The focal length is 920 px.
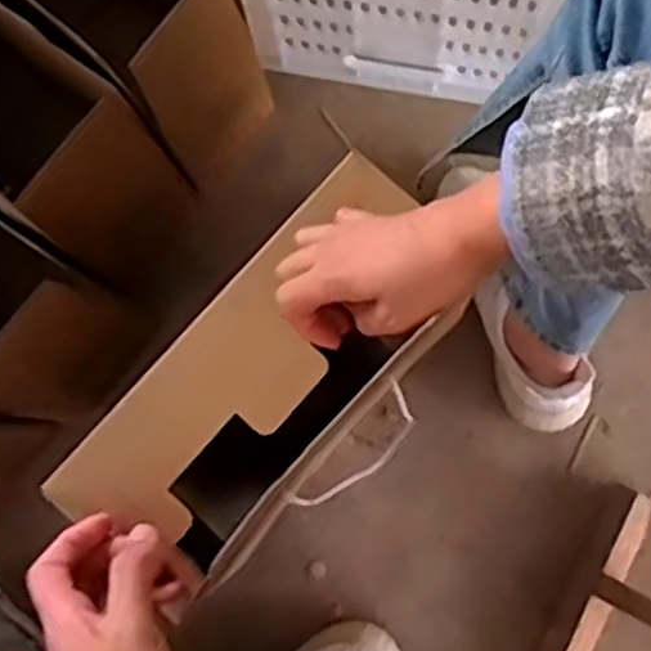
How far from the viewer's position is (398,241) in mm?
485

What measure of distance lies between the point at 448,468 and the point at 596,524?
146mm

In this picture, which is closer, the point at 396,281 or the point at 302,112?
the point at 396,281

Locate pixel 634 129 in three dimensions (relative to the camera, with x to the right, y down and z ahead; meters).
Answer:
(0.131, -0.083, 0.380)

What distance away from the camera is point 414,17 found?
771 millimetres

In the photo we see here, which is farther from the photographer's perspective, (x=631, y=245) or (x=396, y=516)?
(x=396, y=516)

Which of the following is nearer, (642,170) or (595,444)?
(642,170)

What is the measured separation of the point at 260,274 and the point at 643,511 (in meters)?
0.464

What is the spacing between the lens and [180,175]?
0.860 metres

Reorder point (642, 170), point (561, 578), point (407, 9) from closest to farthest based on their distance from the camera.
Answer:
point (642, 170), point (407, 9), point (561, 578)

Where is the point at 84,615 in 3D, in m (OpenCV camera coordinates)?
(-0.118, 0.141, 0.463)

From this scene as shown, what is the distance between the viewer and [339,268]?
0.510 metres

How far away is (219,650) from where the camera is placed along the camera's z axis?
0.893 meters

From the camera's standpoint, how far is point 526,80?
0.609 metres

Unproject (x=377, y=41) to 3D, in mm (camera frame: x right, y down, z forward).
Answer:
(48, -260, 827)

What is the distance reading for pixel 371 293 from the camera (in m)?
0.496

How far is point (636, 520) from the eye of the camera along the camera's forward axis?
2.709 ft

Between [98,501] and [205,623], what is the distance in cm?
37.6

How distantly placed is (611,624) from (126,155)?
63.0 centimetres

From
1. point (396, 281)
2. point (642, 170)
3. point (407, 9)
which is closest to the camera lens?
point (642, 170)

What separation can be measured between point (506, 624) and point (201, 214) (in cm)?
48.2

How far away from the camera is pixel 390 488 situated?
869mm

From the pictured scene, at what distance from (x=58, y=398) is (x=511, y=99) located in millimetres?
437
